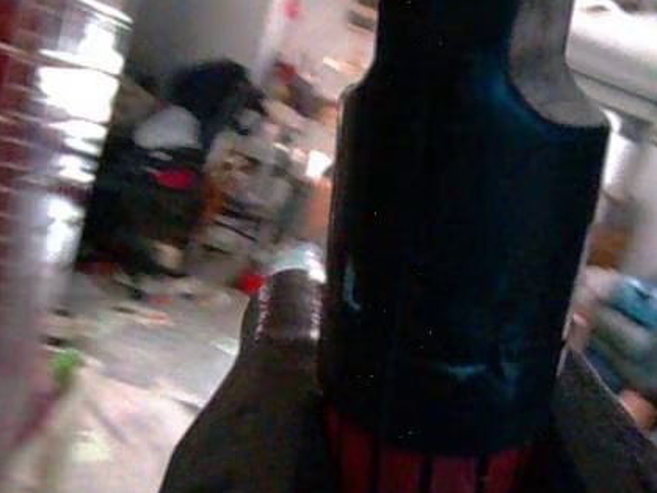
Which of these two is further from the camera: the spot at pixel (x=36, y=0), the spot at pixel (x=350, y=416)? Reply in plain English. It's the spot at pixel (x=36, y=0).
Which of these two is further from the camera: the spot at pixel (x=339, y=418), the spot at pixel (x=21, y=181)? Reply in plain English. It's the spot at pixel (x=21, y=181).
Tell me how far it is between the spot at pixel (x=36, y=0) and the spot at pixel (x=21, y=181). Reply in plain English. I'd say 12.9 cm.
How far are the spot at pixel (x=417, y=470) and the spot at pixel (x=339, y=418) from each other? Reply in plain English. It comes to 0.9 cm.
For this image, determine the depth of the spot at pixel (x=417, y=470). Reply in plain English. Roughly 5.8 cm.
So how far away from us is the spot at pixel (x=372, y=460) in this picture? Reply in plain English. The camera is 5.9 cm from the spot at pixel (x=372, y=460).
